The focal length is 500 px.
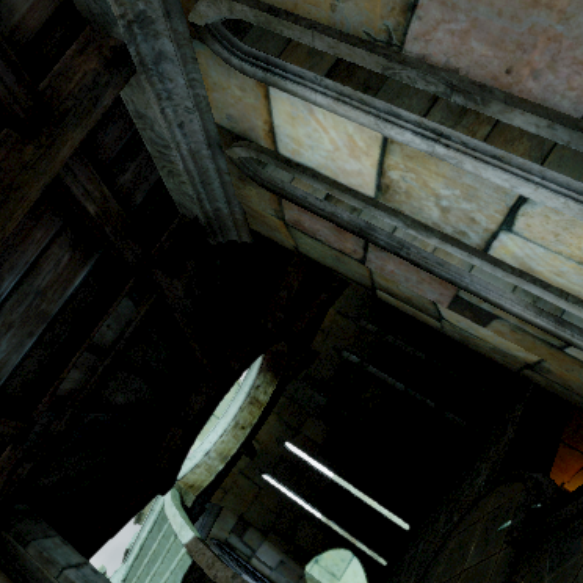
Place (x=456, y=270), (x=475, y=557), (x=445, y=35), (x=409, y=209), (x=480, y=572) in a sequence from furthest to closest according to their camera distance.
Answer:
(x=475, y=557)
(x=480, y=572)
(x=456, y=270)
(x=409, y=209)
(x=445, y=35)

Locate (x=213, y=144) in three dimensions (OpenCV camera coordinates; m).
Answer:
(-0.53, -0.94, 3.38)

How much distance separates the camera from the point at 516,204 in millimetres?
2333

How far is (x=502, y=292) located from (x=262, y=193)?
165 centimetres

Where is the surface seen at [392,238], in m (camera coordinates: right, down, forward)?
(0.56, -0.29, 3.12)

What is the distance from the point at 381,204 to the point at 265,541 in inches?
403

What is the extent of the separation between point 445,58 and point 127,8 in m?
1.51

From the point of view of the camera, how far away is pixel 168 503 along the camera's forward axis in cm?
808

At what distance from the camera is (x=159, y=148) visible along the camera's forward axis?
3.48m

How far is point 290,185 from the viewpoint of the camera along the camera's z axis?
3292mm

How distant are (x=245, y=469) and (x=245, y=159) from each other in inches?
392

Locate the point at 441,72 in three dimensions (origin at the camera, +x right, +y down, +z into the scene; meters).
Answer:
(0.50, -0.75, 1.96)

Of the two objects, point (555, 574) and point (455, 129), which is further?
point (555, 574)

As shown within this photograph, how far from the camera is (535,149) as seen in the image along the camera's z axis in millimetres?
2128

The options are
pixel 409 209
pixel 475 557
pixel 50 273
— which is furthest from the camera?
pixel 475 557

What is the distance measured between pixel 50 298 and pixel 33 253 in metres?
0.45

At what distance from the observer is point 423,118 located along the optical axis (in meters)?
2.22

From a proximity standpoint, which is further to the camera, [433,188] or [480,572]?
[480,572]

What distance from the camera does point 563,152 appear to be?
6.94ft

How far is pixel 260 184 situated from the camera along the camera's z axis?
3.39m

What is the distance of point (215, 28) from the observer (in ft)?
7.96

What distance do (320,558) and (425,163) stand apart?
420 inches

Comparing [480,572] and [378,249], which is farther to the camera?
[480,572]
